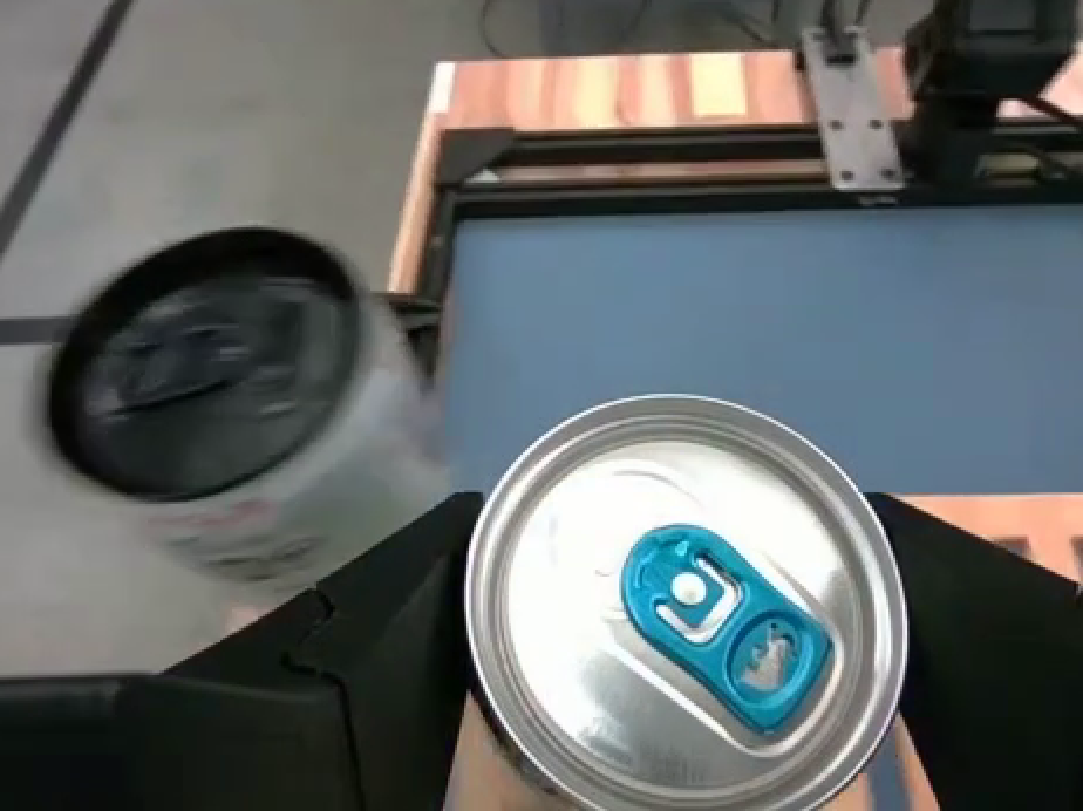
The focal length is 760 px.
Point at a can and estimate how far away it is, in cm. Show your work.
Location: (685, 610)
Edge pixels: (467, 603), (903, 603)
Size in pixels = 903 − 467 = 436 px
True size ≈ 5.2 cm
Depth = focal length × true size / size in pixels = 760 × 5.2 / 436 = 9.1 cm
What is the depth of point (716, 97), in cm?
63.1
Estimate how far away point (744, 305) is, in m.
0.527
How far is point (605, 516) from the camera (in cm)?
9.9
